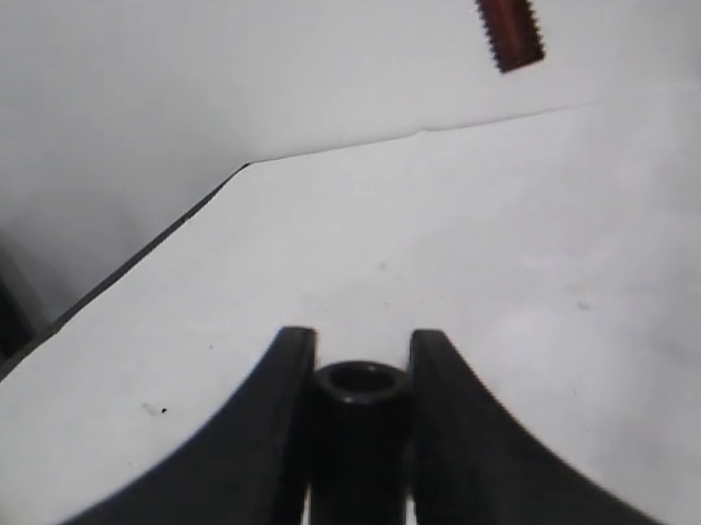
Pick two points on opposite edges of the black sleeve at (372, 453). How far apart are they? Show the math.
Actual span ≈ 1.5 cm
Endpoints: (313, 452), (406, 454)
Apparent span = sqrt((406 - 313)^2 + (454 - 452)^2) = 93 px
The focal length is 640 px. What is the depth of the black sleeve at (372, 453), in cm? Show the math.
Depth = focal length * actual span / apparent span = 640 * 1.5 / 93 = 10.3 cm
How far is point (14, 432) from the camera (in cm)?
50.5
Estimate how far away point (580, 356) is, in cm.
38.0
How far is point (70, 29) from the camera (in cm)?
95.6
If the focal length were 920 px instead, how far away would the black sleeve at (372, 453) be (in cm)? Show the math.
Depth = focal length * actual span / apparent span = 920 * 1.5 / 93 = 14.8 cm
